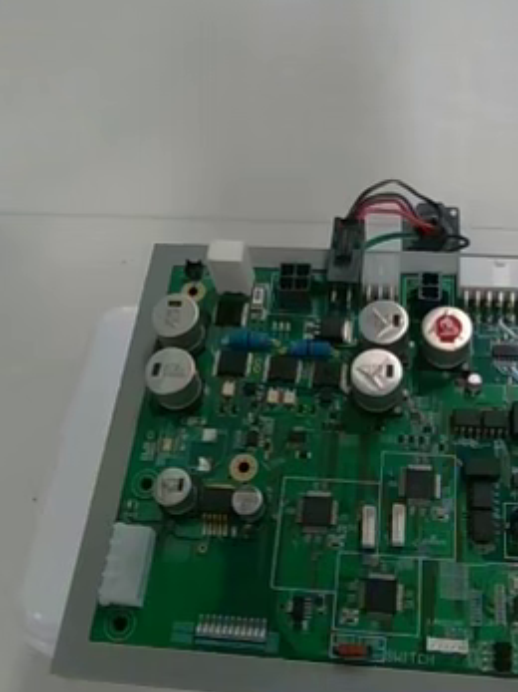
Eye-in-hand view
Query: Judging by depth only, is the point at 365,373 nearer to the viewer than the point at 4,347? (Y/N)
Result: Y
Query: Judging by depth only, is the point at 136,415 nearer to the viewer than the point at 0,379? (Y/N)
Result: Y
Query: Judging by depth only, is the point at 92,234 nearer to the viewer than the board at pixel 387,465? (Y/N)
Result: N
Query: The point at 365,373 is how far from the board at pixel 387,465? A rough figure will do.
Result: around 3 centimeters
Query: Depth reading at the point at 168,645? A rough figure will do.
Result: around 25 centimeters
